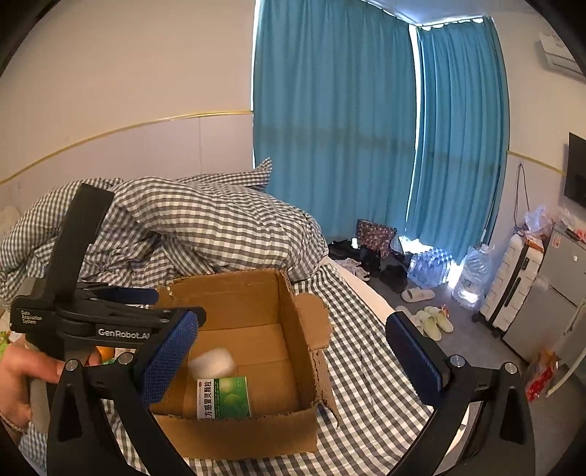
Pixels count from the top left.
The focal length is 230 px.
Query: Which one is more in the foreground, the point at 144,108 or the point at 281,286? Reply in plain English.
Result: Of the two, the point at 144,108 and the point at 281,286, the one nearest the camera is the point at 281,286.
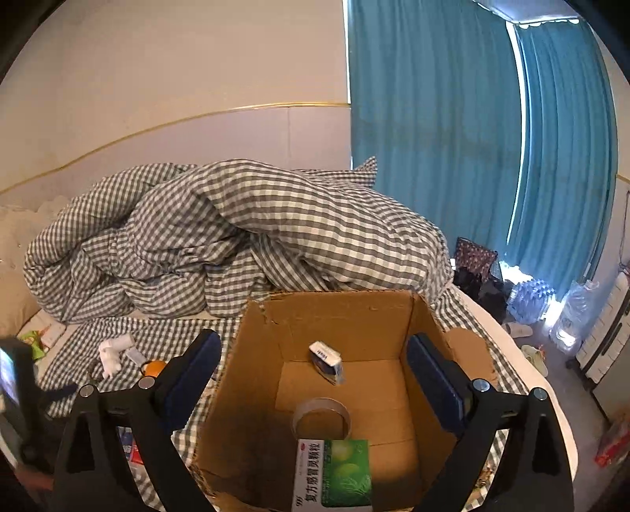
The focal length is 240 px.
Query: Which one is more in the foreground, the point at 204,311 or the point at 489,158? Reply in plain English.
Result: Of the two, the point at 204,311 and the point at 489,158, the one nearest the camera is the point at 204,311.
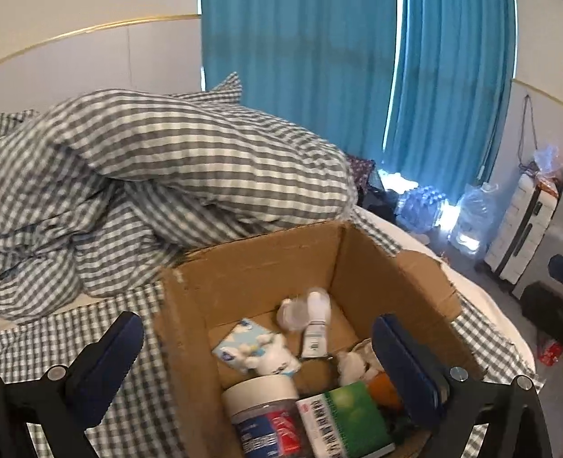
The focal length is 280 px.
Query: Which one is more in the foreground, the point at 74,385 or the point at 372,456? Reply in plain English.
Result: Of the two, the point at 74,385 and the point at 372,456, the one nearest the camera is the point at 74,385.
